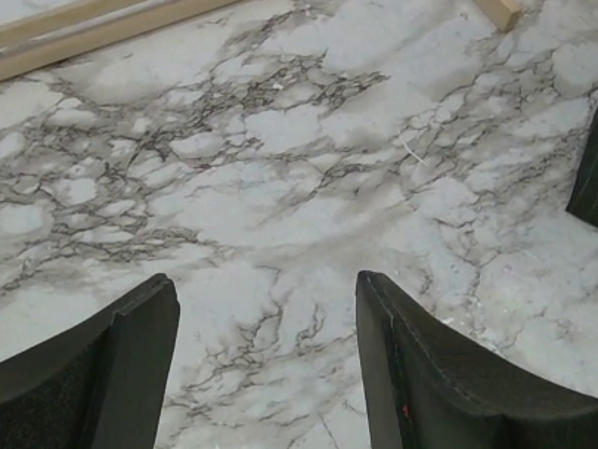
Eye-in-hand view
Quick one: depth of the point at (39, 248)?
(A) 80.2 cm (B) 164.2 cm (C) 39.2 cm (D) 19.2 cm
C
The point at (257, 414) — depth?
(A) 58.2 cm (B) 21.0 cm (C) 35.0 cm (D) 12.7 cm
C
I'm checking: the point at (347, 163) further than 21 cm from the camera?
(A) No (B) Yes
B
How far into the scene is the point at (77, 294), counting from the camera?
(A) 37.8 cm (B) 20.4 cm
A
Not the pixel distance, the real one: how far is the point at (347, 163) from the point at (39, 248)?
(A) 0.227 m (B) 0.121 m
A
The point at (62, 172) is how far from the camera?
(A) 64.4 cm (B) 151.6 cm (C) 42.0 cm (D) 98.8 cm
C
